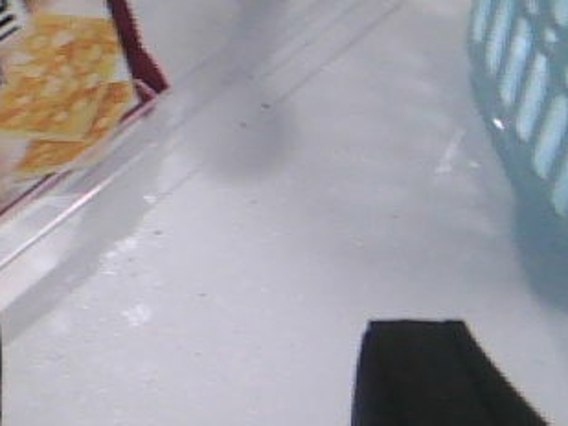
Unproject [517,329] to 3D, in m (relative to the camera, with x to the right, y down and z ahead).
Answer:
(0.094, 0.047, 0.384)

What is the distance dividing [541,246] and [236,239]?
0.131 m

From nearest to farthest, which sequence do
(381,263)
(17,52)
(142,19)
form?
(17,52)
(381,263)
(142,19)

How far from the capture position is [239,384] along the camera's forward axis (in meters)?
0.364

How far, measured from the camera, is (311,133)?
43.2 cm

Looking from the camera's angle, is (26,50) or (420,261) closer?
(26,50)

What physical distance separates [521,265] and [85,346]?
7.37 inches

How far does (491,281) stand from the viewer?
1.296ft

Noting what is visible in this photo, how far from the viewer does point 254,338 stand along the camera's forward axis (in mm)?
375

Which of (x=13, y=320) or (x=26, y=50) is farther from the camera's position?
(x=13, y=320)

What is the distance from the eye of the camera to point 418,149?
42.9 cm

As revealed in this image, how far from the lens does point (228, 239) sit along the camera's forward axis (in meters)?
0.399

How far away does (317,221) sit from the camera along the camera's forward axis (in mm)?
406

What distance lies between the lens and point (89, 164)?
1.315 ft

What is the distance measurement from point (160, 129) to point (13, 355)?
0.128m

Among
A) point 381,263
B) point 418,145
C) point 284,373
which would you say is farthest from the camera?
point 418,145

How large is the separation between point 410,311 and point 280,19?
173mm

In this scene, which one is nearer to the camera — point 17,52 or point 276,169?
point 17,52

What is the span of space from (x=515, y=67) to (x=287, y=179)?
0.358ft

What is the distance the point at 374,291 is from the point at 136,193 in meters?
0.114

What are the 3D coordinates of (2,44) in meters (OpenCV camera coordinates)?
(-0.107, -0.064, 0.334)

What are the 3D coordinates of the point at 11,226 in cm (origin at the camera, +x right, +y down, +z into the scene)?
(-12.1, 0.6, 39.1)

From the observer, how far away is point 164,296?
0.382m
